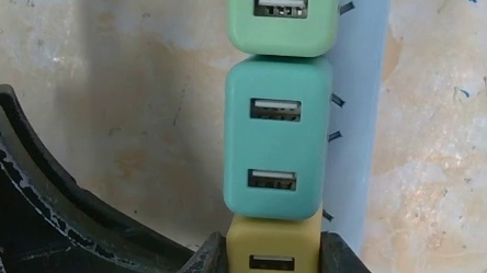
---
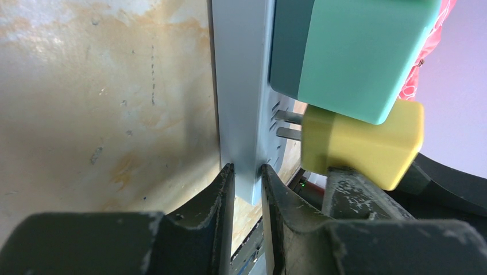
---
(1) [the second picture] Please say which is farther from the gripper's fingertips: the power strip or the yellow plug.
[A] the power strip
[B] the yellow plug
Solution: B
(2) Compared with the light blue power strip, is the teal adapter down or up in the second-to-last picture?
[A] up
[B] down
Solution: B
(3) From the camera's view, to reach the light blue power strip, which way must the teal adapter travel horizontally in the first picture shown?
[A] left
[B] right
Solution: B
